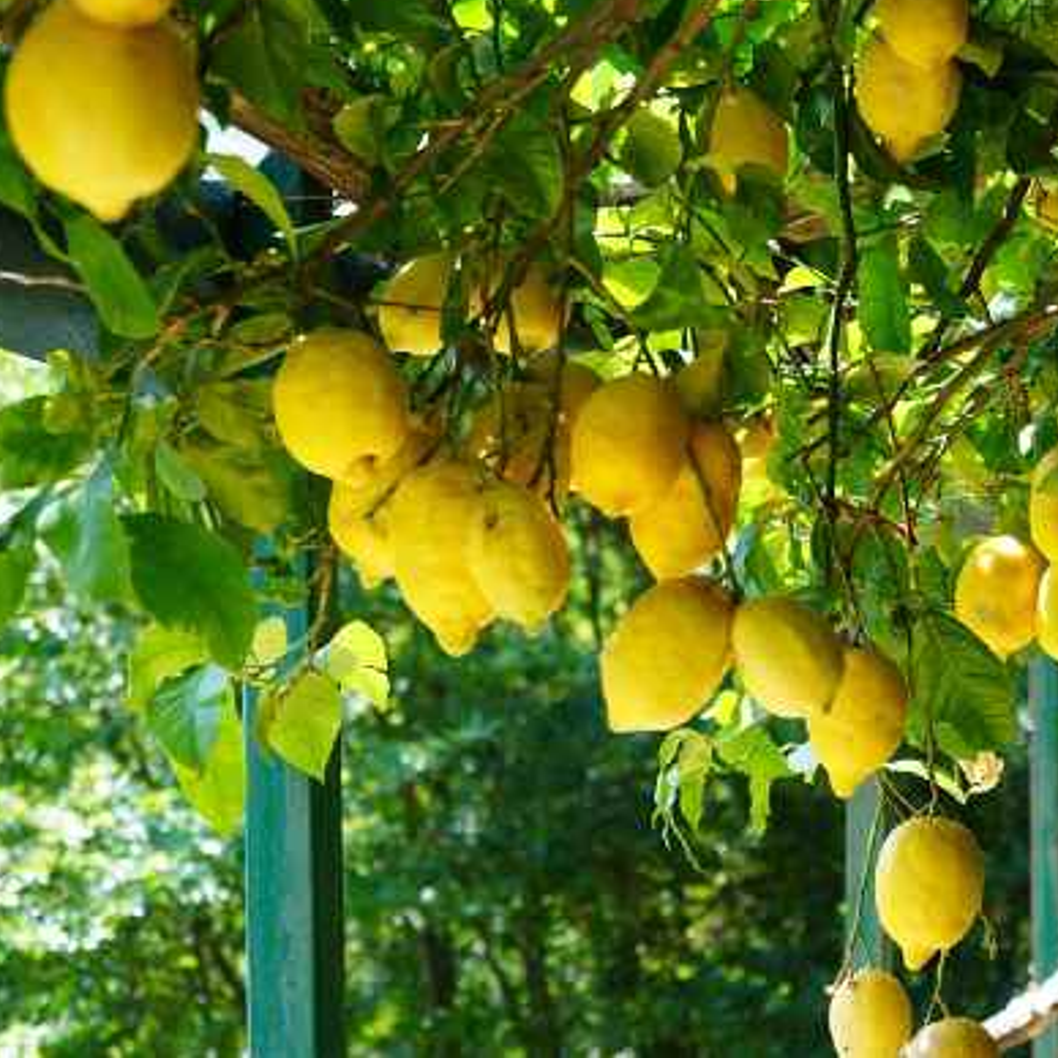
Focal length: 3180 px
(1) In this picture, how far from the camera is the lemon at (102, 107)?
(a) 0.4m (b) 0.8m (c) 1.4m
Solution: c
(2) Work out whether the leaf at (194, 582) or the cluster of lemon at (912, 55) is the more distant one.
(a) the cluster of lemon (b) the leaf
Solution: a
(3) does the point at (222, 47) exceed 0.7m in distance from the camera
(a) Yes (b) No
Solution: a
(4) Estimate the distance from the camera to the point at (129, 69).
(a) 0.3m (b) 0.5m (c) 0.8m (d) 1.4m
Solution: d
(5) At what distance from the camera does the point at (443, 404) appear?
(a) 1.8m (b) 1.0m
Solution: a
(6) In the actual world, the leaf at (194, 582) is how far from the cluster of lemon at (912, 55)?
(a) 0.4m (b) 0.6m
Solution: b
